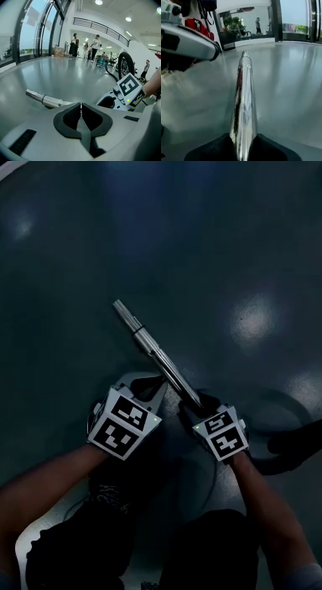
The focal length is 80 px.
sensor-to-point at (x=295, y=40) distance: 1.31 m
straight-line distance the point at (x=227, y=40) to the point at (x=248, y=44): 0.36 m
estimated 3D distance, the point at (x=280, y=32) to the point at (x=295, y=40): 0.36 m
the point at (x=270, y=43) depth from viewpoint: 1.20 m
distance camera to the point at (x=242, y=26): 1.30 m
distance from camera to the point at (x=227, y=40): 1.29 m
the point at (x=241, y=30) distance to camera: 1.32 m
